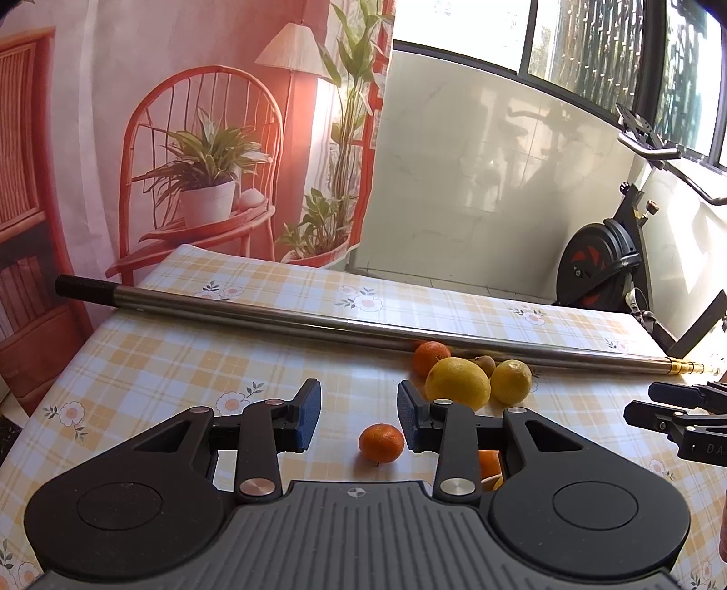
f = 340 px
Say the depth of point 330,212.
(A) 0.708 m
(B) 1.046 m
(B)
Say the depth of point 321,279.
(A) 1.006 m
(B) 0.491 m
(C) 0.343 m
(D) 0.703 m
(B)
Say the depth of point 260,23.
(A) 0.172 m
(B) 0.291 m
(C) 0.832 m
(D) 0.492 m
(D)
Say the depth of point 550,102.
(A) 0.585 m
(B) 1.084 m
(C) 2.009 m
(B)
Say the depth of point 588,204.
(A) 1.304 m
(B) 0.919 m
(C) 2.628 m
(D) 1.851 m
(A)
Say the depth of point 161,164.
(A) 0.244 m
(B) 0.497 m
(B)
